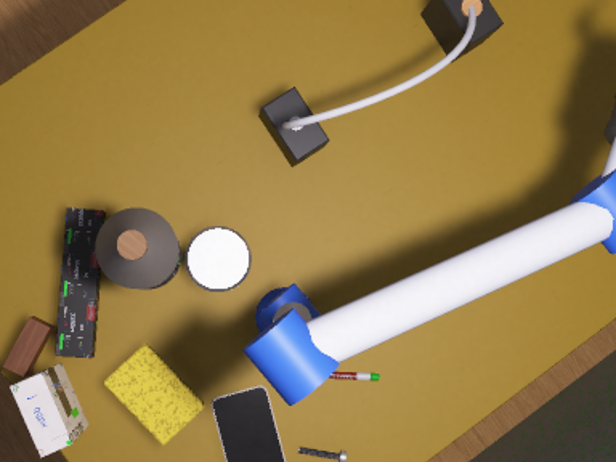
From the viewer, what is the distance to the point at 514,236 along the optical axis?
97.3cm

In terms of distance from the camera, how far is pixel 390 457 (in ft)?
4.540

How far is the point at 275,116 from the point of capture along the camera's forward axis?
4.350ft

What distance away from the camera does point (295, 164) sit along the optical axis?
4.487 ft

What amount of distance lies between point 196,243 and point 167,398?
201mm

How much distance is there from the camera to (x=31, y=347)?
1301mm

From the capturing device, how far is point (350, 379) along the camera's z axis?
54.23 inches

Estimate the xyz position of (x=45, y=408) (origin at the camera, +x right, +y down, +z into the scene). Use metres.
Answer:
(-0.294, 0.198, 1.175)

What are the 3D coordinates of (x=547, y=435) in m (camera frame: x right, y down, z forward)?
(0.459, 0.391, 1.999)

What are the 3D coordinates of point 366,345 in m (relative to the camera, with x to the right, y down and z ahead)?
(0.052, 0.101, 0.924)

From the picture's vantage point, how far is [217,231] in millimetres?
1343

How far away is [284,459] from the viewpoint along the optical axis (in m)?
1.362

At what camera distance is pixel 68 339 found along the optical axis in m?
1.316

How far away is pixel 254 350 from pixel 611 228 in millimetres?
364
